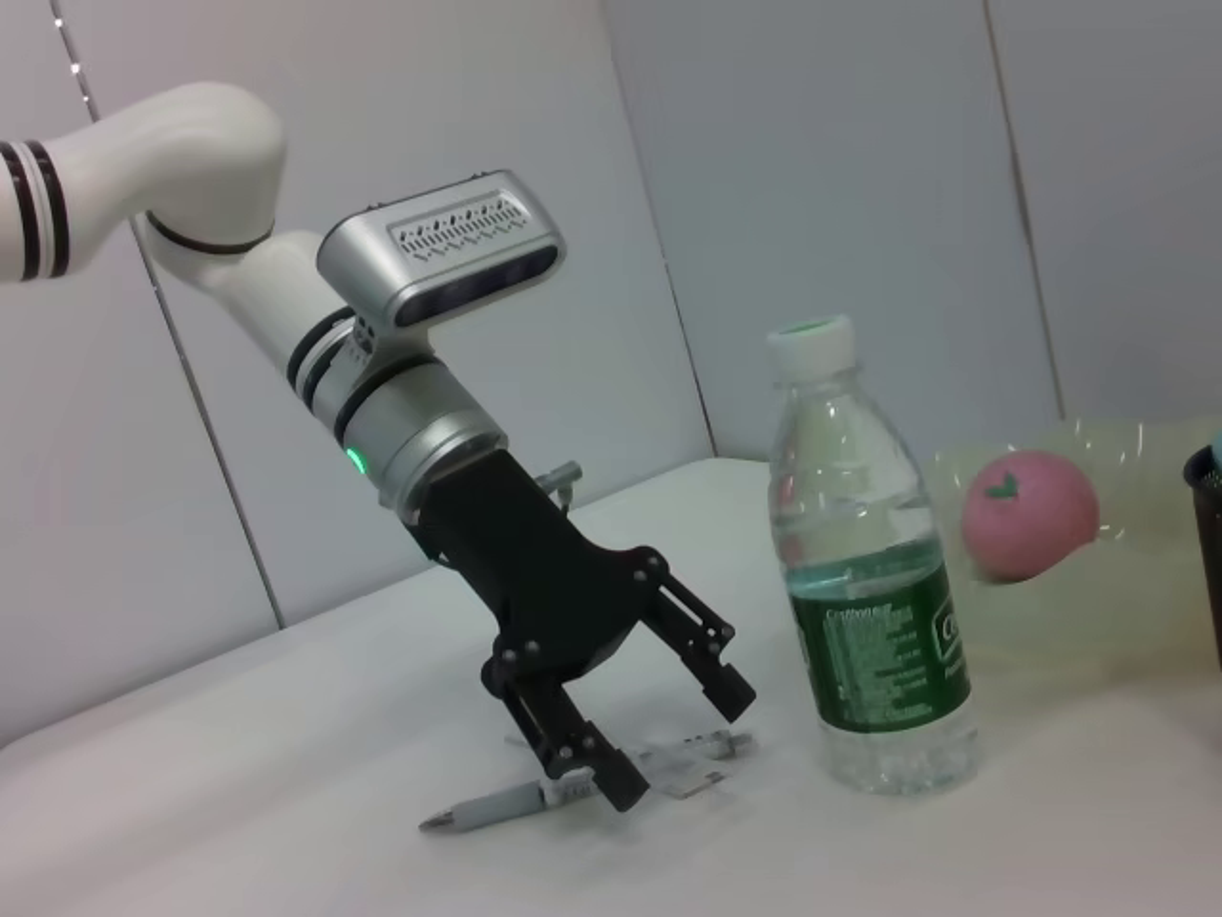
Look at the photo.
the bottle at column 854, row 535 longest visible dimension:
0.178 meters
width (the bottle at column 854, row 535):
0.056 meters
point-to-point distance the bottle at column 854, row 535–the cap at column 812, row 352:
0.067 meters
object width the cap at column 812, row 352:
0.029 meters
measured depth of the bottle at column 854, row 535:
0.409 meters
